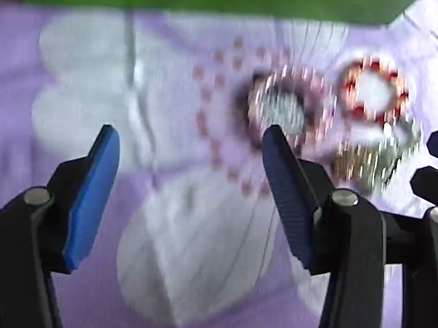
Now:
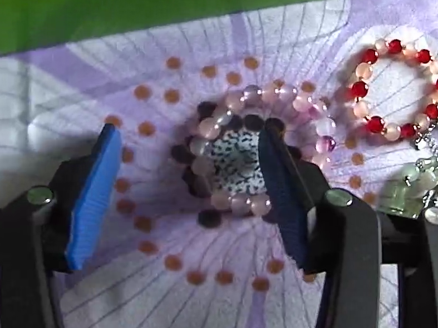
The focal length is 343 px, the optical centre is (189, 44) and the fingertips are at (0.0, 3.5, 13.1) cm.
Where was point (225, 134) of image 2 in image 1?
[269, 96]
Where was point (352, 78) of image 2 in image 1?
[347, 77]
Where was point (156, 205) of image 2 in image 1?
[225, 134]
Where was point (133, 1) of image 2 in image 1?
out of view
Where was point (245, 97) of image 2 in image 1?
[283, 74]
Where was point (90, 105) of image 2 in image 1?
[181, 58]
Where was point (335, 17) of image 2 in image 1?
[338, 35]
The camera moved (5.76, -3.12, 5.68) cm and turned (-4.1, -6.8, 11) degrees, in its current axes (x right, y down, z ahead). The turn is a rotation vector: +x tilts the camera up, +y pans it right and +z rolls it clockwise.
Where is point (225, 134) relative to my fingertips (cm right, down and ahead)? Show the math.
Match in image 1: (269, 96)
Lens distortion: small
Without the rotation = (269, 96) rotated by (4.1, 6.8, -11) degrees = (319, 52)
Disparity in x = 319 − 225 = 94 px
Pixels from centre = 319 − 189 = 130 px
Depth = (focal length × move right − pixels from centre × move ahead) / disparity = (343 × 5.76 − 130 × 5.68) / 94 = (1975.68 − 738.4) / 94 = 1237.28 / 94 = 13.2 cm
Right of the camera = (x − centre x) × depth / focal length = (225 − 189) × 13.2 / 343 = 1.4 cm
Down from the camera = (y − centre y) × depth / focal length = (134 − 44) × 13.2 / 343 = 3.5 cm
From the fingertips = (right, down, depth) − fingertips = (1.4, 3.5, 13.2) − (0.0, 3.5, 13.1) = (1.4, 0.0, 0.1) cm
Between the fingers? yes
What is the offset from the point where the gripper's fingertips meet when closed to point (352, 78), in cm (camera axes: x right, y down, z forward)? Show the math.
Match in image 1: (347, 77)
Lens distortion: large, but it has little effect on this depth
Without the rotation = (347, 77) rotated by (4.1, 6.8, -11) degrees = (400, 17)
Disparity in y = 17 − 78 = -61 px
Pixels from centre = 17 − 44 = -27 px
Depth = (focal length × move down − pixels from centre × move ahead) / disparity = (343 × (-3.12) − (-27) × 5.68) / (-61) = (-1070.16 − (-153.36)) / (-61) = -916.8 / (-61) = 15.0 cm
Right of the camera ≈ 7.8 cm
Down from the camera ≈ 1.6 cm
From the fingertips = (right, down, depth) − fingertips = (7.8, 1.6, 15.0) − (0.0, 3.5, 13.1) = (7.8, -1.9, 1.9) cm
Between the fingers? no
